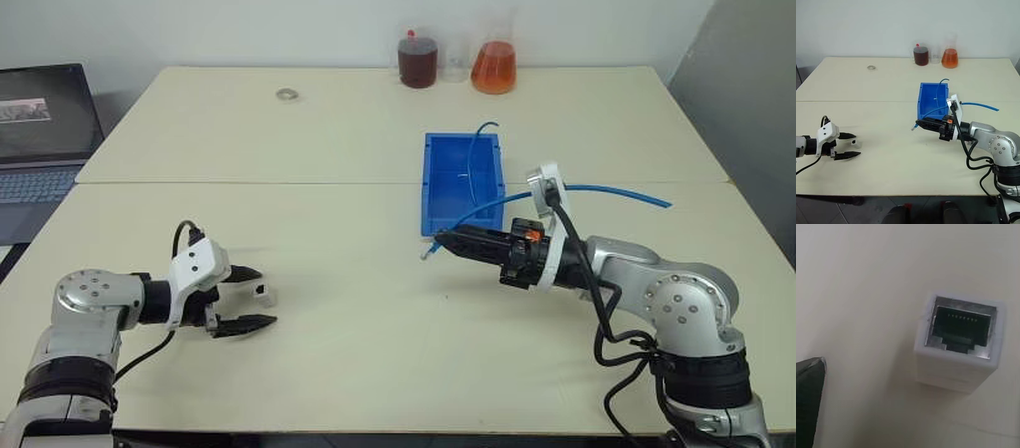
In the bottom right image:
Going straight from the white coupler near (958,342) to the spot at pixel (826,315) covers 54 millimeters.
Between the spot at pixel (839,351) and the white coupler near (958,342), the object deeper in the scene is the spot at pixel (839,351).
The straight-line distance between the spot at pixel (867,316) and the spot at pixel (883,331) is 8 millimeters.
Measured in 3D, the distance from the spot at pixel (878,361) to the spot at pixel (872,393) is 11 millimeters.
